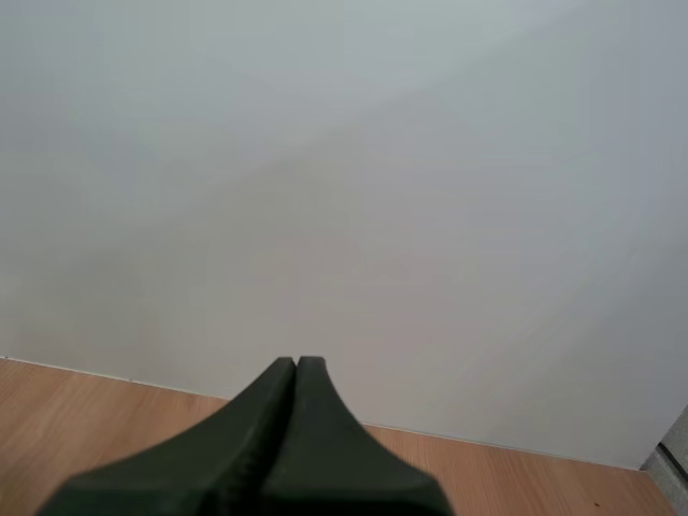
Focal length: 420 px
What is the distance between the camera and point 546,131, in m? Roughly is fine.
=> approximately 0.33 metres
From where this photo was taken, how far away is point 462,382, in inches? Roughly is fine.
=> approximately 17 inches
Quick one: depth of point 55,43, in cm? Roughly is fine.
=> approximately 31 centimetres
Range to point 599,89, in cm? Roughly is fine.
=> approximately 31 centimetres
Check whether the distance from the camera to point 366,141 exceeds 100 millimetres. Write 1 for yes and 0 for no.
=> 1
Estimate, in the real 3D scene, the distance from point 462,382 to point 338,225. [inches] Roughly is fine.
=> approximately 9 inches
